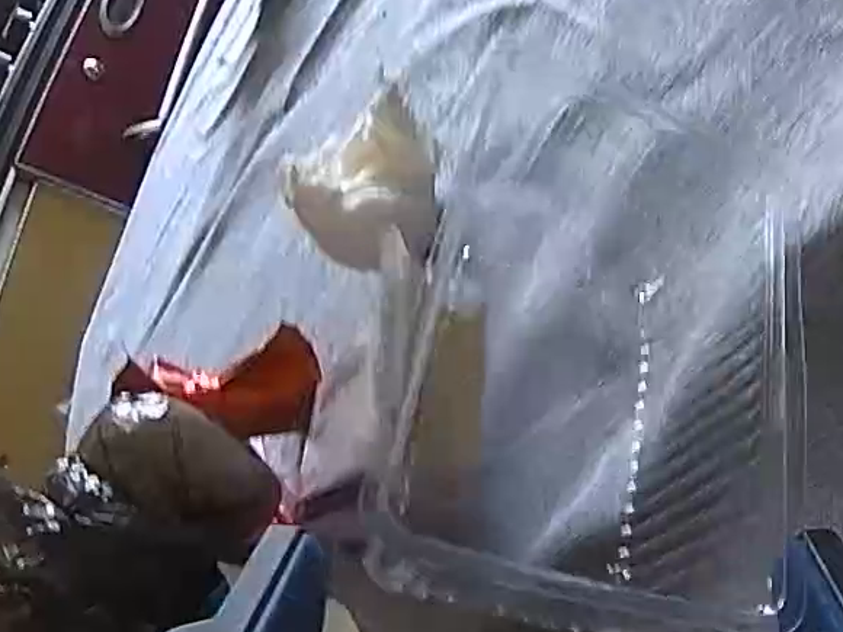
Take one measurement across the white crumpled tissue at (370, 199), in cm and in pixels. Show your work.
Physical size ≈ 4.3 cm
Edge pixels: (316, 244), (433, 149)
Size in pixels = √((433 − 316)² + (244 − 149)²) = 151 px
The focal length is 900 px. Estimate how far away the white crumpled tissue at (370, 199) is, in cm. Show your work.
Depth = focal length × physical size / size in pixels = 900 × 4.3 / 151 = 25.6 cm
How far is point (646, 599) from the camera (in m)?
0.149
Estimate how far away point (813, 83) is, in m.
0.162
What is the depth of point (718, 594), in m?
0.139
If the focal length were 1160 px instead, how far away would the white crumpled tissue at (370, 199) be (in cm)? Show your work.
Depth = focal length × physical size / size in pixels = 1160 × 4.3 / 151 = 33.0 cm
